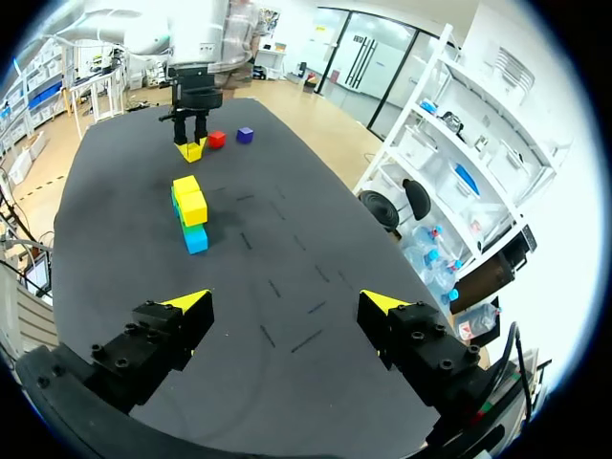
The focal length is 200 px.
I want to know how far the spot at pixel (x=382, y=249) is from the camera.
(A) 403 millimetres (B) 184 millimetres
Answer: A
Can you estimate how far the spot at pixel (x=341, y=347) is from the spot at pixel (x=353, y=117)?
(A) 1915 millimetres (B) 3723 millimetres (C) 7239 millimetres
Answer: B
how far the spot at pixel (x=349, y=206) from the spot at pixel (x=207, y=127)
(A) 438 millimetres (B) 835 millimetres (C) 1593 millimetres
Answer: A
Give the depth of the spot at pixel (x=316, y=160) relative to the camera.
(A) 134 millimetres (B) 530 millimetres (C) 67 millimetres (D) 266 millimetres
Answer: B
